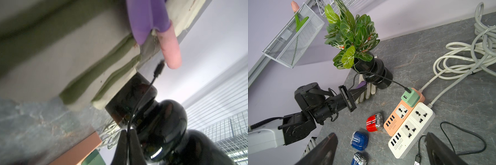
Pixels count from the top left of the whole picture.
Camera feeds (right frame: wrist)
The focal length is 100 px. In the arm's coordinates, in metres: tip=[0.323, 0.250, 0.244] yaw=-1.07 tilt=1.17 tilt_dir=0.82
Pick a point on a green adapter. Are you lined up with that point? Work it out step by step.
Green adapter: pixel (410, 97)
Going straight down, the gripper lands at: (434, 149)
Gap right in the picture ≈ -0.012 m
Gap up in the picture ≈ 0.113 m
Picture right, in the arm's axes = (cos(yaw), sin(yaw)) = (cos(-1.07), sin(-1.07)) = (0.480, -0.877)
Picture up, in the arm's axes = (-sin(yaw), cos(yaw)) = (0.877, 0.480)
Move = gap right · picture right + gap up · picture up = -0.012 · (0.480, -0.877) + 0.113 · (0.877, 0.480) = (0.093, 0.065) m
New position = tip + move = (0.323, 0.250) + (0.093, 0.065) = (0.416, 0.315) m
Distance to move = √(0.093² + 0.065²) = 0.113 m
Lined up (within 0.02 m)? 0.113 ≥ 0.02, so no
